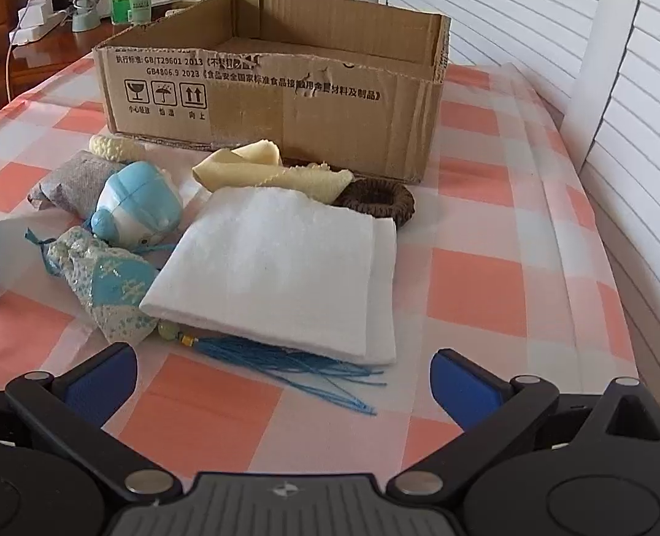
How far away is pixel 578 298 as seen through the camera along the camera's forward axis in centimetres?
24.7

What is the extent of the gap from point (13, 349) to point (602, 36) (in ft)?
1.723

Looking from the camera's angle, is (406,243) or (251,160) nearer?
(406,243)

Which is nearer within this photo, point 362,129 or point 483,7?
point 362,129

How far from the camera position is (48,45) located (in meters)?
0.675

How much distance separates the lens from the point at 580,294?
0.821ft

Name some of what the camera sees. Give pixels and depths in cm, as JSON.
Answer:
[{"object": "open cardboard box", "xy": [276, 94], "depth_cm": 28.2}, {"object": "blue tassel", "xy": [301, 363], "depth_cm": 20.3}]

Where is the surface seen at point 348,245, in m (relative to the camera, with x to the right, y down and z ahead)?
(0.010, -0.012, 0.238)

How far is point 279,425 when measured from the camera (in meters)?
0.179

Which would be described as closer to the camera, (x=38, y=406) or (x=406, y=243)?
(x=38, y=406)

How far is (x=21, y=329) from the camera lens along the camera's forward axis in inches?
7.71

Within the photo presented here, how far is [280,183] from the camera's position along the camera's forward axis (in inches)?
10.39

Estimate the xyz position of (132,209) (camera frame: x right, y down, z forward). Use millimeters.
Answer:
(-101, -30, 219)

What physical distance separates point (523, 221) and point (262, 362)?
200 millimetres

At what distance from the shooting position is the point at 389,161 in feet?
0.975

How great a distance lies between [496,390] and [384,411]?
96 mm

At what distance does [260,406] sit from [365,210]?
0.438ft

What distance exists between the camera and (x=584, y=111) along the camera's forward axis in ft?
1.303
